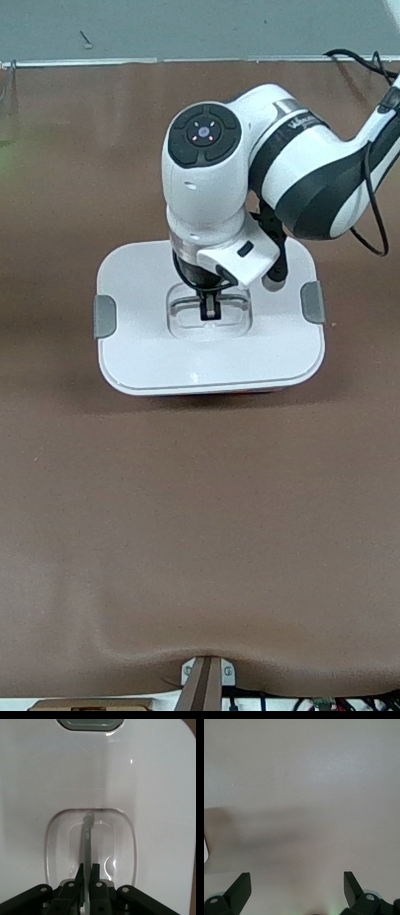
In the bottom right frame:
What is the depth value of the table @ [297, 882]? About 66.8 centimeters.
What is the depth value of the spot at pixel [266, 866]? About 66.2 centimeters.
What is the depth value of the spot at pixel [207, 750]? About 58.3 centimeters.
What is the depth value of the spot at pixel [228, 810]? About 62.4 centimeters.
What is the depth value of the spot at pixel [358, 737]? About 53.8 centimeters.
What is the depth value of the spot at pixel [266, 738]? About 56.0 centimeters.
